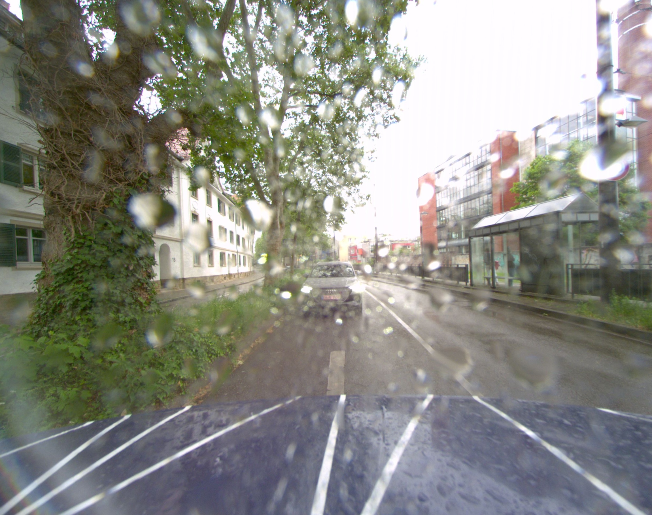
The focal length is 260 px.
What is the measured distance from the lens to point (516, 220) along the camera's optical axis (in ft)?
29.9

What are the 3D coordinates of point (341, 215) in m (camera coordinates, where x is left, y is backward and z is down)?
(-1.41, -22.02, -3.58)

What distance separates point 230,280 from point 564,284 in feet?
103

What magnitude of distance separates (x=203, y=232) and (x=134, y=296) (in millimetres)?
23095

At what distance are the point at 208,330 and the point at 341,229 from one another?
1709 cm

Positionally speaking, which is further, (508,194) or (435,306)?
(508,194)

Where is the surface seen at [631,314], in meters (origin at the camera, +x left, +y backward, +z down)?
(-6.20, -4.75, 1.14)

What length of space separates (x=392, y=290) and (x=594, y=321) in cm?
918

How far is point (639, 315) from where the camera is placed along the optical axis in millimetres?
4707

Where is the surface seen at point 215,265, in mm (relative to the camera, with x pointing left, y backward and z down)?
(11117, -27080, 876)

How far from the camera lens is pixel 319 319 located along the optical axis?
772cm

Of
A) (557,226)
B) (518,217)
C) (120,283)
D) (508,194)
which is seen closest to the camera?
(120,283)

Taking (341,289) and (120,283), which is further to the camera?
(341,289)

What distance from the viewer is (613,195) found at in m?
19.9

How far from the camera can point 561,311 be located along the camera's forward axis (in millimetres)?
6503

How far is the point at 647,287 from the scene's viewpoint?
205 inches

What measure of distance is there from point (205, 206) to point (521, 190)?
105 feet

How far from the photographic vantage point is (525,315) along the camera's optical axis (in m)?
6.99

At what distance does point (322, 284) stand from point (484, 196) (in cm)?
3597

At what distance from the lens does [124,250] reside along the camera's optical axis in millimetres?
3362

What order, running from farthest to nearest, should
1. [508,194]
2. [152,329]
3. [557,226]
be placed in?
[508,194]
[557,226]
[152,329]

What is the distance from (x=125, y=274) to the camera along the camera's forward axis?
3.36 meters

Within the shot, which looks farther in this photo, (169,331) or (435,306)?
(435,306)
